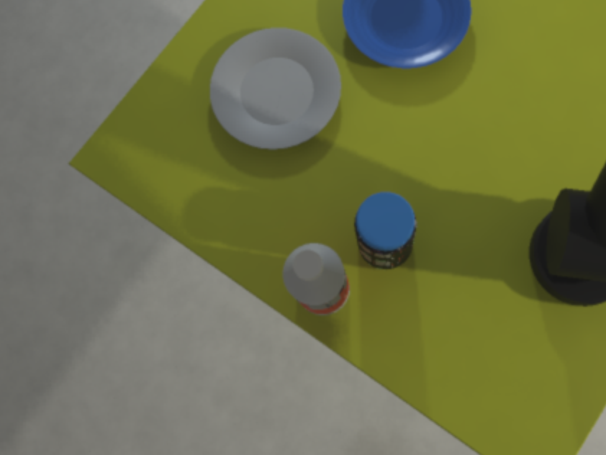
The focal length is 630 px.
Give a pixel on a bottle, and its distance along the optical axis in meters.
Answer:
(317, 278), 0.665 meters

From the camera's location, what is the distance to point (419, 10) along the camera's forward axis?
88.6 cm

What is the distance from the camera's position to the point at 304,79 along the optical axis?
0.882 m

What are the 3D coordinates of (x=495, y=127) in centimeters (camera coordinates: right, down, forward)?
(26.1, -13.5, 83.4)

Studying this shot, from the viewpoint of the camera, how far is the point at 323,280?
0.670 metres

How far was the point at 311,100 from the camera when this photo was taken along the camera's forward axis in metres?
0.873

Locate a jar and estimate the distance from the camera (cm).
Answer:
[385,231], 69.7 cm

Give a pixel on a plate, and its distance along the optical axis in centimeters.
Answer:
[275, 88], 88.4 centimeters

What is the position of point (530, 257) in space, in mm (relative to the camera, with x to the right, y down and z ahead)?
(289, 37, 774)

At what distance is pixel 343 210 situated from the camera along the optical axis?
0.833 m

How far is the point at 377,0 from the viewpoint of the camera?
2.947ft

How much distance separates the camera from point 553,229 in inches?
28.05

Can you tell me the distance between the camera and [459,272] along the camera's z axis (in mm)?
792
